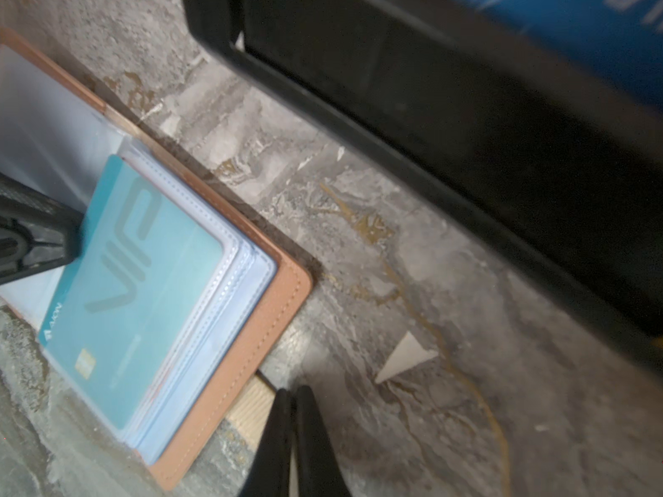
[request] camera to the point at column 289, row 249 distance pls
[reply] 94 mm, roughly.
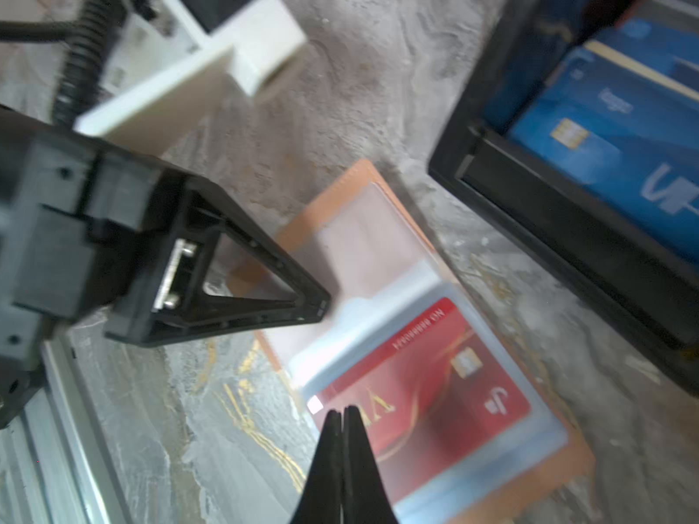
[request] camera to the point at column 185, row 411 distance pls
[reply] 178 mm, roughly.
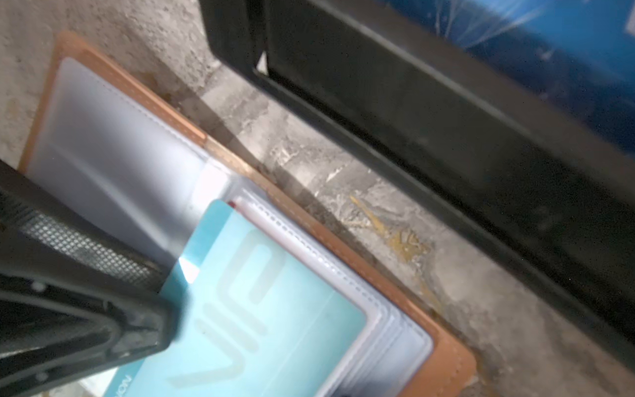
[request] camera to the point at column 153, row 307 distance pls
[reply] 95 mm, roughly.
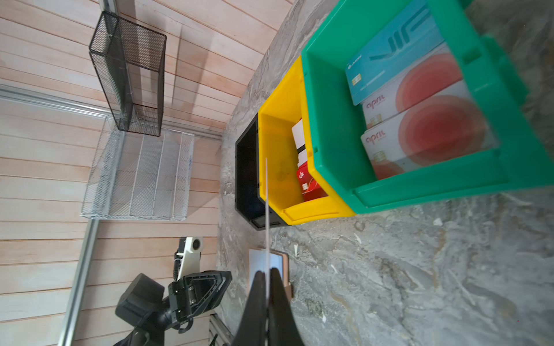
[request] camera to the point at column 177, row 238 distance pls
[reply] 801 mm, roughly.
